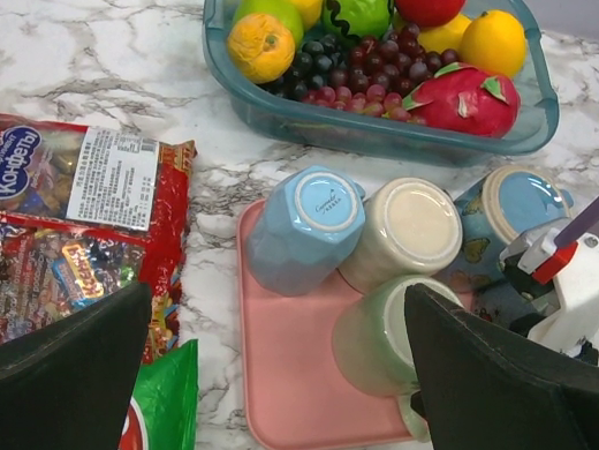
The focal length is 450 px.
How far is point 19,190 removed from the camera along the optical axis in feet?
1.09

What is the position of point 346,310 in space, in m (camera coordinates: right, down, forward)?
(0.041, 0.076, 0.400)

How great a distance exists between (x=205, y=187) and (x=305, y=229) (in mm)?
154

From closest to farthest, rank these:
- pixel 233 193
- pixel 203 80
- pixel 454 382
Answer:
pixel 454 382 → pixel 233 193 → pixel 203 80

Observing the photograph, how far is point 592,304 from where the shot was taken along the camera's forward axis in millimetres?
218

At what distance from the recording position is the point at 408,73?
0.49 m

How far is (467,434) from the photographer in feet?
0.32

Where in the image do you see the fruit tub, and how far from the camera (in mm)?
(385, 144), 465 mm

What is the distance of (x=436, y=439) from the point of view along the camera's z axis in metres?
0.12

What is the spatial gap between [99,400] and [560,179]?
587mm

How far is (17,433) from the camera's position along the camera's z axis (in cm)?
7.8

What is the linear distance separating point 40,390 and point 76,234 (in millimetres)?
280

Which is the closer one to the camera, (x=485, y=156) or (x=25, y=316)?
(x=25, y=316)

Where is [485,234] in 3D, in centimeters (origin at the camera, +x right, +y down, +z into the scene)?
(14.9, 0.8, 36.2)

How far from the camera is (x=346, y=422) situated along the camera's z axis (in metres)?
0.37

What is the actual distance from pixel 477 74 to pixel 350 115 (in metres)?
0.15

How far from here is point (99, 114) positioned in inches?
16.94

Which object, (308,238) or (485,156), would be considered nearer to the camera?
(308,238)
